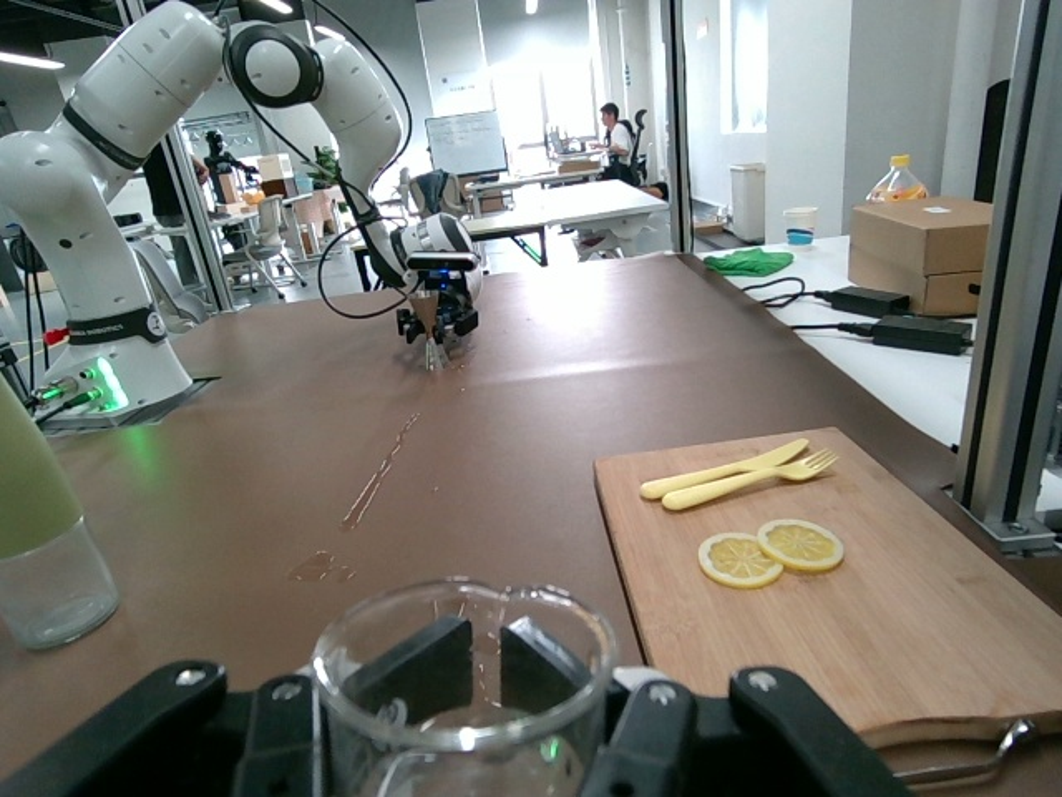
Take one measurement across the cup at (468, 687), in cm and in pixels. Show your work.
True size: about 4.7 cm
Edges: (319, 687), (606, 687)
Apparent size = 606 - 319 = 287 px
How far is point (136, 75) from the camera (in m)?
0.83
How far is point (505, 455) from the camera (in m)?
0.69
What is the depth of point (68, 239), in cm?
85.8
